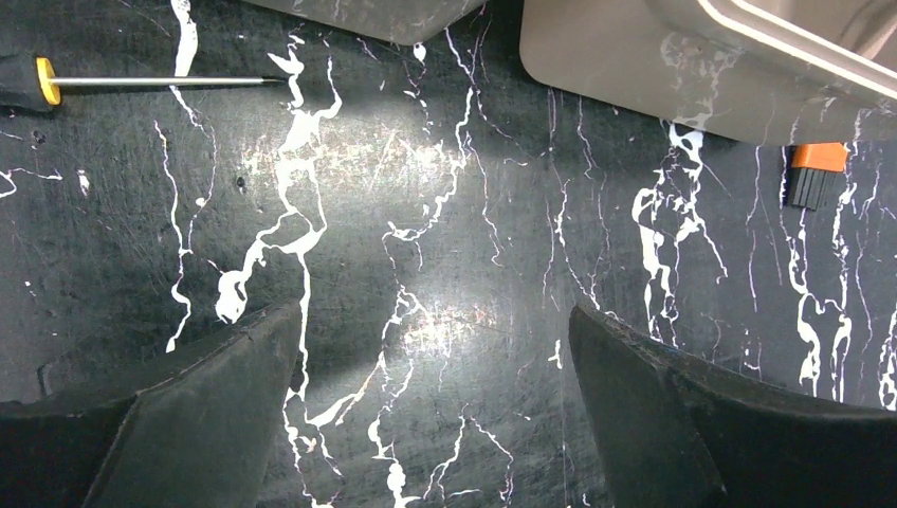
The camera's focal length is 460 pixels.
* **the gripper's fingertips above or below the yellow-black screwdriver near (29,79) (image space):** below
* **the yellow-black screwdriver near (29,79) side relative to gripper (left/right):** left
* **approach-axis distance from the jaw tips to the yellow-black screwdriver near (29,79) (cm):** 5
